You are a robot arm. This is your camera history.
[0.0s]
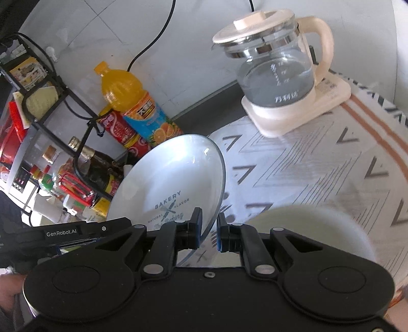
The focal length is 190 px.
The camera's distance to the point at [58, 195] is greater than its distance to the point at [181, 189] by 0.21 meters.
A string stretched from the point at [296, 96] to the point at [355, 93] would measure 0.17 meters.
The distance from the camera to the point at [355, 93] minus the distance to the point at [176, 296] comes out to 0.25 meters.
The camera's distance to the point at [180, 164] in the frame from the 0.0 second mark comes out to 0.21 meters.
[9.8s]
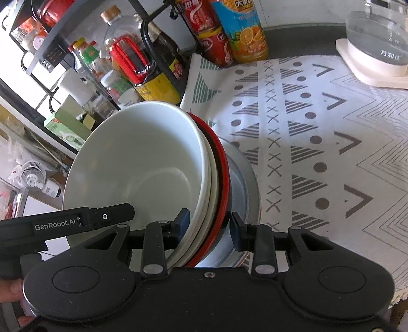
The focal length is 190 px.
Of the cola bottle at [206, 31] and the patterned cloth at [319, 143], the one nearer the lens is the patterned cloth.
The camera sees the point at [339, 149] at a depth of 0.22 meters.
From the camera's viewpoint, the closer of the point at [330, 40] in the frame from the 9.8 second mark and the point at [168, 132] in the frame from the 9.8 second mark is the point at [168, 132] in the frame from the 9.8 second mark.
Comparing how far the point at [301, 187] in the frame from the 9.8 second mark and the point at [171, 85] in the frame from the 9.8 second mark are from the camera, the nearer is the point at [301, 187] in the frame from the 9.8 second mark.
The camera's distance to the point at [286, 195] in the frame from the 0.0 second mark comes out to 0.28 meters.
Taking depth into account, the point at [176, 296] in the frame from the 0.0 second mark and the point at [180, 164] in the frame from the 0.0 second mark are 0.17 meters apart.
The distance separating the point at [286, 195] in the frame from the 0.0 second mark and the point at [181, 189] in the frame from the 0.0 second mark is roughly 0.17 meters.
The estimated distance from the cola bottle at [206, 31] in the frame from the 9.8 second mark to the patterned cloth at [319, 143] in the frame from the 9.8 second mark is 0.33 meters.
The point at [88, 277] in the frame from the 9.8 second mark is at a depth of 0.04 meters.
